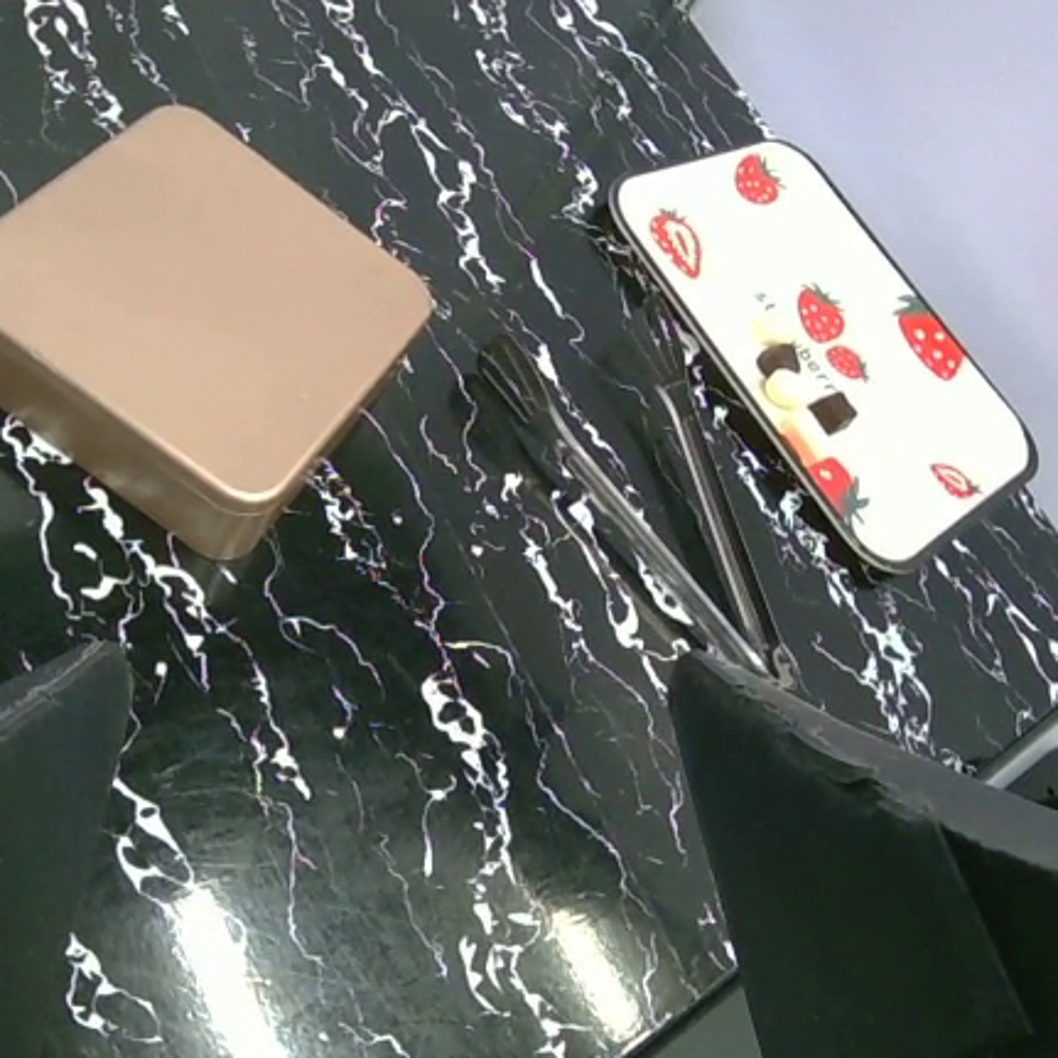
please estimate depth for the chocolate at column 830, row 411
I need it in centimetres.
69.1 cm from the camera.
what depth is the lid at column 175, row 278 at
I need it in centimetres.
Roughly 45.9 cm from the viewpoint.
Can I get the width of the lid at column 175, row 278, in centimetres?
Best guess: 18.3 cm.
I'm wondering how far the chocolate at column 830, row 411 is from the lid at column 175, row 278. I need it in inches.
My estimate is 18.8 in.
